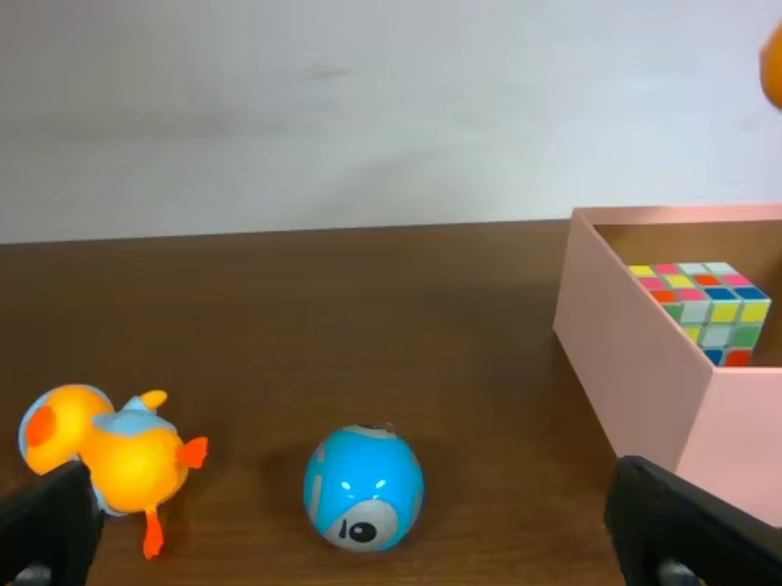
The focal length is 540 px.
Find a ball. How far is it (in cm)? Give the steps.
Location: (362, 472)
Edge pixels: (363, 425), (363, 552)
Size in pixels = 552 - 425 = 127 px
Actual size: about 5.8 cm
Depth = focal length * actual size / size in pixels = 540 * 5.8 / 127 = 24.7 cm
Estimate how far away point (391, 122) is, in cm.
56.4
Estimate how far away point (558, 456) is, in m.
0.32
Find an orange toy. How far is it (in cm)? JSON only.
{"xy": [127, 444], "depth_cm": 27.3}
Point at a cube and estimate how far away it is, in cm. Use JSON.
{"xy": [703, 291], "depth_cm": 35.6}
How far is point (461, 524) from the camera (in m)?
0.28
